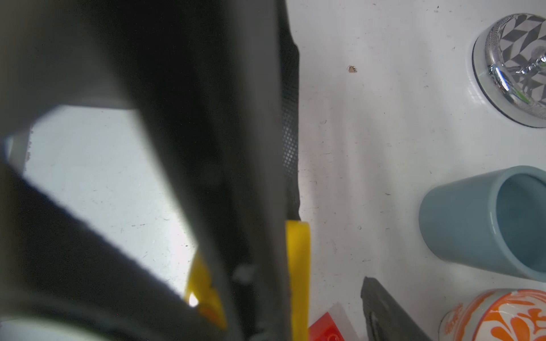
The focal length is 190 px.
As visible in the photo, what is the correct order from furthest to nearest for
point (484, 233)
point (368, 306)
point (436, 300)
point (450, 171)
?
point (450, 171), point (436, 300), point (484, 233), point (368, 306)

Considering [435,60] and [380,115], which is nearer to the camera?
[380,115]

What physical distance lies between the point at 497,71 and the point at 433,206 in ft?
0.625

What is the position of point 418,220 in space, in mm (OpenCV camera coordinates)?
(138, 42, 199)

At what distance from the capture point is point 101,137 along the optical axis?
18.3 centimetres

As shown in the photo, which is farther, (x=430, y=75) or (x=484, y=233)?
(x=430, y=75)

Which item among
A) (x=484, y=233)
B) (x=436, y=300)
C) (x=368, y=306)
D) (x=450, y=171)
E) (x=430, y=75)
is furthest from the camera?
(x=430, y=75)

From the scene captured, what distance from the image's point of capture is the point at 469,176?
217 millimetres

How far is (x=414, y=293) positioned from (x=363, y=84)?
0.214 m

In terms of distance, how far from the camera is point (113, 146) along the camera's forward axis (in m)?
0.182

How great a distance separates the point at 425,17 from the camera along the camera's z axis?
0.259 metres

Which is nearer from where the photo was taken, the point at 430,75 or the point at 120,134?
the point at 120,134

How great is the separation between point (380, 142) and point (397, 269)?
0.404ft

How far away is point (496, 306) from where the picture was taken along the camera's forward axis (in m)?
0.139

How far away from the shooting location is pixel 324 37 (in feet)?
0.766

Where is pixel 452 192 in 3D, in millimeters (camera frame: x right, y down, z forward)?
(147, 12, 168)

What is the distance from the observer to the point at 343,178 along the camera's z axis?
0.655ft

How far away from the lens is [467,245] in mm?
147

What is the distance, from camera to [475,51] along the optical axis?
24.4 centimetres

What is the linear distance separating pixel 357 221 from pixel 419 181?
0.084m

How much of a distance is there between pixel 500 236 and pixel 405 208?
7.7 cm

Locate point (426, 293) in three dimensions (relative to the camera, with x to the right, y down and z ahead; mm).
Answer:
(137, 106, 185)

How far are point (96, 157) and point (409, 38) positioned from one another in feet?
1.238
